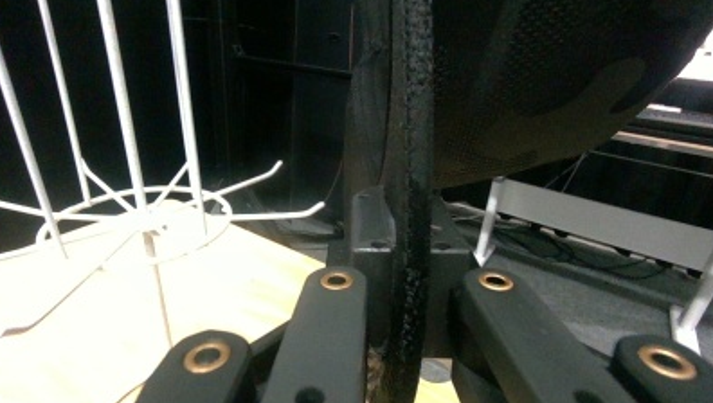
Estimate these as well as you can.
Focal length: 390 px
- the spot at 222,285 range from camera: 0.503 m
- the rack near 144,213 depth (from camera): 0.235 m
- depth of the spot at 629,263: 1.776 m
